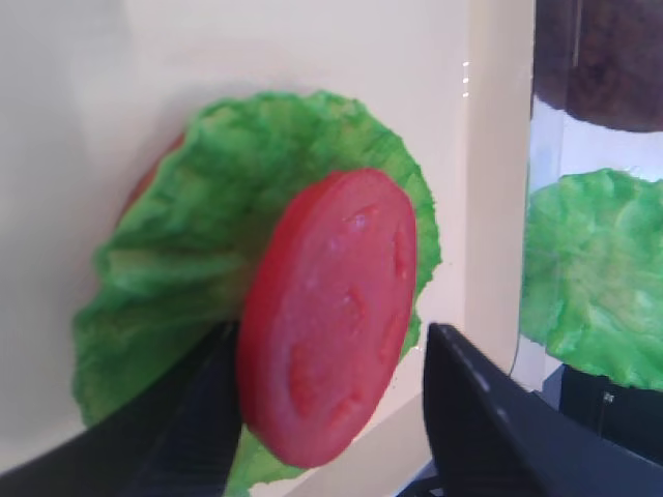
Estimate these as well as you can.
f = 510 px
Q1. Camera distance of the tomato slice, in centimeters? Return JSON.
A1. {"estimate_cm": 11.9}

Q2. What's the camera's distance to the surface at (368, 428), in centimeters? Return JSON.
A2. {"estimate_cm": 22.5}

